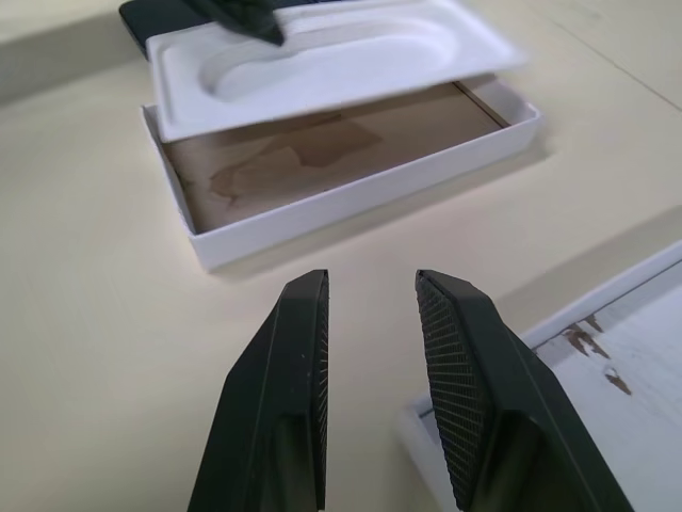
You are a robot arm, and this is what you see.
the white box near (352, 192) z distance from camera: 18 cm
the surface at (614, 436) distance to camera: 14 cm
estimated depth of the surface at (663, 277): 17 cm
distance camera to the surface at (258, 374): 6 cm
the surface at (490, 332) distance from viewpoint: 7 cm
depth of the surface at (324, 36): 23 cm
